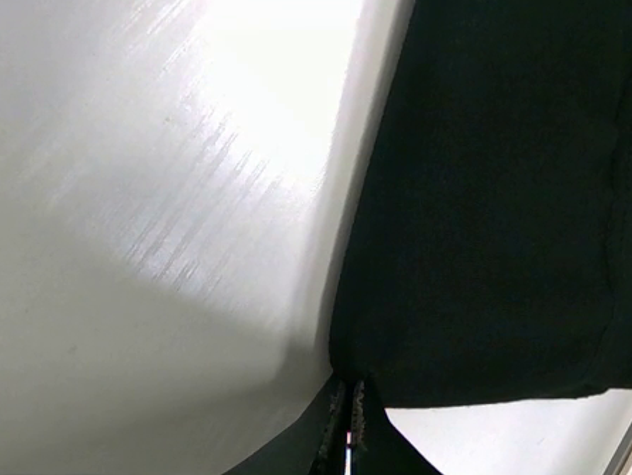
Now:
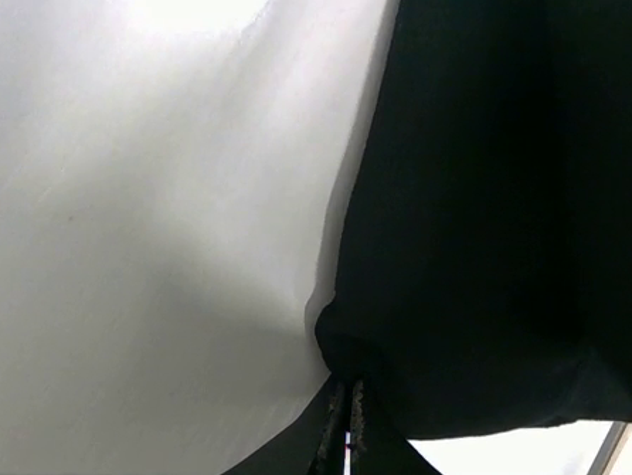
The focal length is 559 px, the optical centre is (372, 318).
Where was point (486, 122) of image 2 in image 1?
[538, 86]
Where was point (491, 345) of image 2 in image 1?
[528, 311]
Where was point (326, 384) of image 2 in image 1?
on the gripper
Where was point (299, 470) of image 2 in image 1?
on the gripper
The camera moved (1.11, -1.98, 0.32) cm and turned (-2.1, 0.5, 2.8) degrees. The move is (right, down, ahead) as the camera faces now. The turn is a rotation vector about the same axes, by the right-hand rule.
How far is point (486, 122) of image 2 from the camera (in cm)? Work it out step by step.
Same point in image 1: (538, 86)
Lens distortion: small
With the camera's turn undone = (538, 86) rotated by (2.1, -0.5, -2.8) degrees = (523, 54)
Shift in y = 54 - 122 = -68 px
Pixels from centre = 54 - 318 = -264 px
Depth = (focal length * move down - pixels from centre * move ahead) / shift = (559 * (-1.98) - (-264) * 0.32) / (-68) = (-1106.82 - (-84.48)) / (-68) = -1022.34 / (-68) = 15.0 cm
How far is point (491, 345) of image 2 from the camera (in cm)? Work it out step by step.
Same point in image 1: (528, 311)
Lens distortion: small
With the camera's turn undone = (528, 311) rotated by (2.1, -0.5, -2.8) degrees = (522, 283)
Shift in y = 283 - 345 = -62 px
Pixels from centre = 283 - 318 = -35 px
Depth = (focal length * move down - pixels from centre * move ahead) / shift = (559 * (-1.98) - (-35) * 0.32) / (-62) = (-1106.82 - (-11.2)) / (-62) = -1095.62 / (-62) = 17.7 cm
